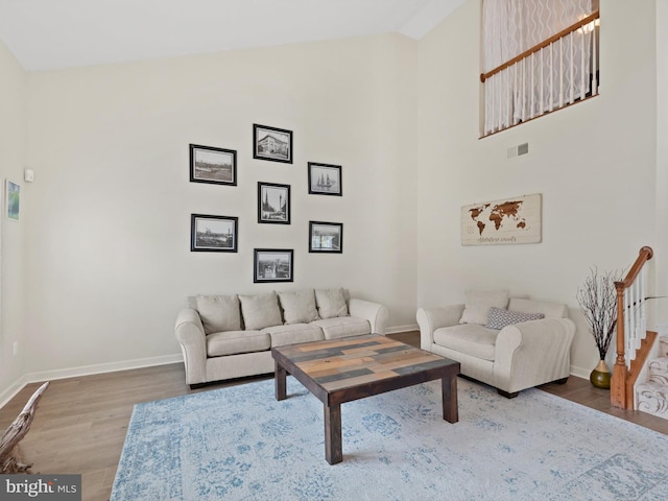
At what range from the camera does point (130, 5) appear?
2955 mm

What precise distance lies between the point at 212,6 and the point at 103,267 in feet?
9.55

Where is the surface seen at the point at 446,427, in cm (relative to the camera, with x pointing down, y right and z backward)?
(127, 80, -242)

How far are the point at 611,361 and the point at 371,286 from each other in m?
2.93

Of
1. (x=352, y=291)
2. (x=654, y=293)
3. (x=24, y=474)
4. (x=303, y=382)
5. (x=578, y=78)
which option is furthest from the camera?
(x=352, y=291)

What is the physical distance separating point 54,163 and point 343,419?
12.3 ft

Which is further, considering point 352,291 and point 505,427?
point 352,291

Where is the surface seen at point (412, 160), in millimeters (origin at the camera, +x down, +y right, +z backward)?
(-1500, 1309, -5617)

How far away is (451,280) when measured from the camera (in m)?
5.05

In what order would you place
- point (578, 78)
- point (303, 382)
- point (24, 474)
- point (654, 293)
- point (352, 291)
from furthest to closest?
point (352, 291) > point (578, 78) > point (654, 293) > point (303, 382) > point (24, 474)

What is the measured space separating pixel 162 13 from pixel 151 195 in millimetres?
1809

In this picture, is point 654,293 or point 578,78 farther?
point 578,78

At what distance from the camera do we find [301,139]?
15.5ft

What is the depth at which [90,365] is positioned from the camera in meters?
3.60

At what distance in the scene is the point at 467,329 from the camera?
359 centimetres

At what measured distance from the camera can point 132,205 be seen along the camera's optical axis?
12.4ft

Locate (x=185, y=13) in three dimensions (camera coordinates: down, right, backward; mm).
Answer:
(-2314, -1449, -3295)

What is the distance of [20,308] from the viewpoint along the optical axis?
3232 millimetres

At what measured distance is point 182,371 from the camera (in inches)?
145

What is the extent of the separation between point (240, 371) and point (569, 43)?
491 cm

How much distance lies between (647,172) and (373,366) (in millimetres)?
3002

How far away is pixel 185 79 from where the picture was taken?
4.03m
